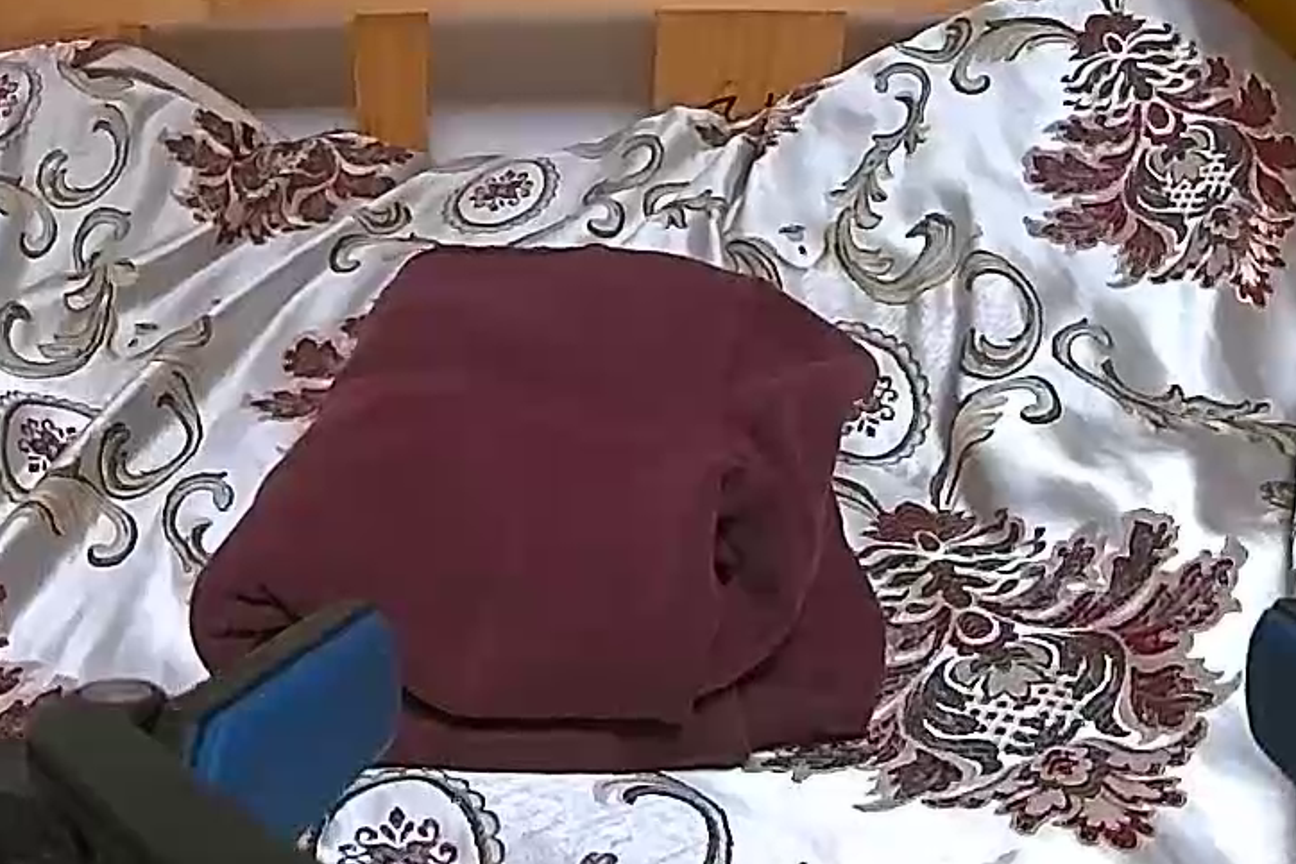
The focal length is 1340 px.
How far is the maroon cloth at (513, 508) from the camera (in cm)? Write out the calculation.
Actual size ≈ 18.3 cm
Edges: (251, 508), (838, 508)
Size in pixels = 838 − 251 = 587 px
Depth = focal length × actual size / size in pixels = 1340 × 18.3 / 587 = 41.8 cm
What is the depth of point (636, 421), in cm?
43.9
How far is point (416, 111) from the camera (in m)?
0.779
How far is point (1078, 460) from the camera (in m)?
0.493
